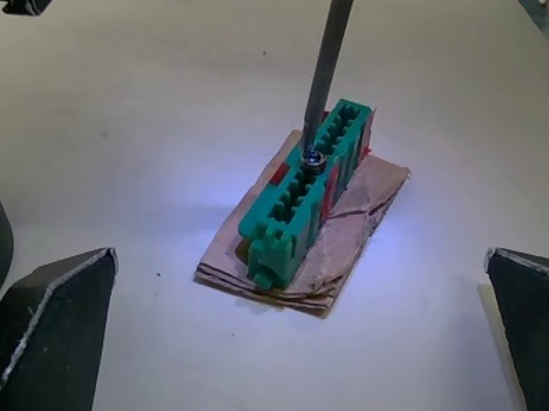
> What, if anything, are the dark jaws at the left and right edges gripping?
The dark jaws are not visibly gripping anything.
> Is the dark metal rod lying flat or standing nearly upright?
Standing nearly upright
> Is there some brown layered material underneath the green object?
Yes, the green object rests on brown layered material.
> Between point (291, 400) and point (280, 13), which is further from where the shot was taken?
point (280, 13)
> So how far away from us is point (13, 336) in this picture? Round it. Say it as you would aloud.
six centimetres
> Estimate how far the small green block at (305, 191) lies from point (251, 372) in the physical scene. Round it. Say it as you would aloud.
four centimetres
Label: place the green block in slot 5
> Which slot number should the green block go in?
Slot 5
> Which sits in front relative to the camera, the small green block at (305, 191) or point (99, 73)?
the small green block at (305, 191)
